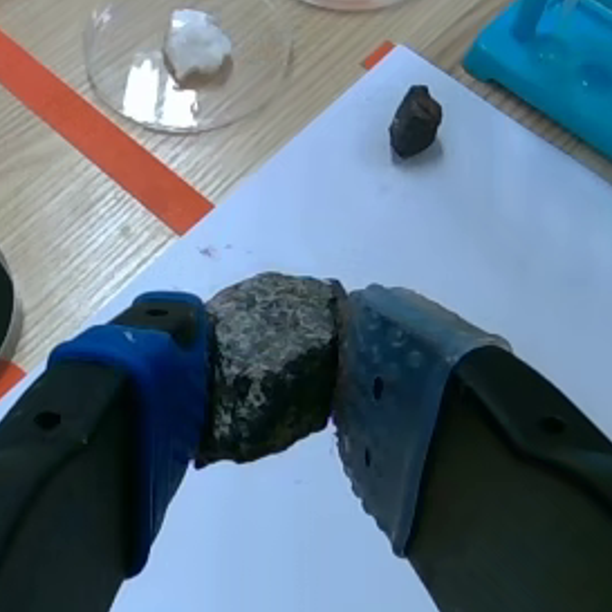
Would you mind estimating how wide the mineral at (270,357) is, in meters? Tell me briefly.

Best guess: 0.020 m.

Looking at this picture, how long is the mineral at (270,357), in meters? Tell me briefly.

Probably 0.030 m.

